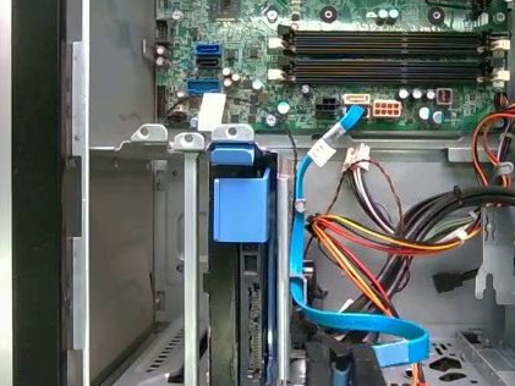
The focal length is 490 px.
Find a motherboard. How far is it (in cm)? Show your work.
Position in the image: (308, 6)
Edges: (157, 3), (507, 6)
Size in pixels = √((507 − 157)² + (6 − 3)²) = 350 px
True size ≈ 24.2 cm
Distance = focal length × true size ÷ size in pixels = 490 × 24.2 ÷ 350 = 33.9 cm
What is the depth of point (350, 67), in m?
0.328
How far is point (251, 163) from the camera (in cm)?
19.3
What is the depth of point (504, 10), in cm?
33.2
